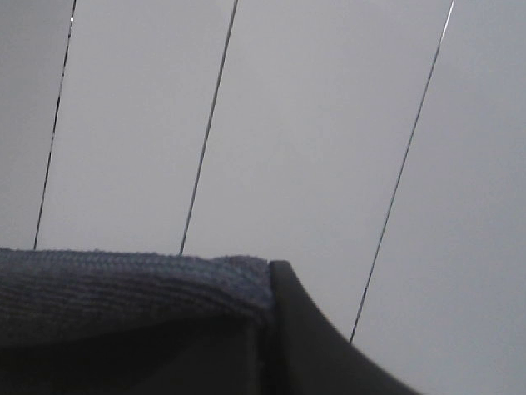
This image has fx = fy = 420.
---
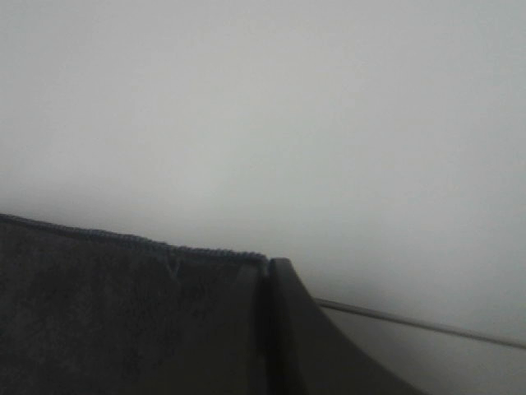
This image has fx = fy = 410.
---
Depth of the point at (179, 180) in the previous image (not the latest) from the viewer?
22.3 inches
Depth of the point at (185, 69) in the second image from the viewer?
11.6 inches
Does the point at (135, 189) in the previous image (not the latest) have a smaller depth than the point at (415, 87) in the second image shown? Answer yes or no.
no
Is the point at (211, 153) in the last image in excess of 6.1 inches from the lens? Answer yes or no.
yes
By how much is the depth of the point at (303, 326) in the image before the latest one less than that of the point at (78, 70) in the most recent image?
10.0 inches
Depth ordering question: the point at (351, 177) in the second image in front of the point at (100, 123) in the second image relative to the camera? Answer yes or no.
yes
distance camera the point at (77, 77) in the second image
13.0 inches
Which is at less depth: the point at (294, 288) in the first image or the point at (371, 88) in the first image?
the point at (294, 288) in the first image
